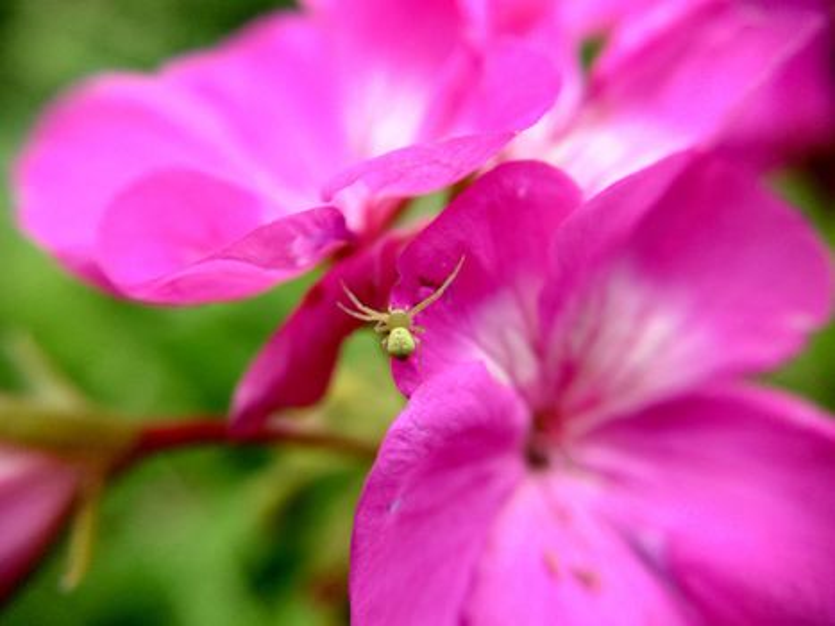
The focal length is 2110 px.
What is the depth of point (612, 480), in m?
0.161
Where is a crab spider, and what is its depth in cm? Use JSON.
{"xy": [397, 319], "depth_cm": 13.7}
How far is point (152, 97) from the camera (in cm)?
17.7
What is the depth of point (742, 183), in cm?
15.9
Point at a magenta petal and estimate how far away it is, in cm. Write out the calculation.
Position in the image: (206, 240)
Edge pixels: (99, 240), (345, 240)
Size in the image = 345 - 99 = 246 px
Physical size ≈ 1.7 cm
Depth = focal length * physical size / size in the image = 2110 * 1.7 / 246 = 14.6 cm
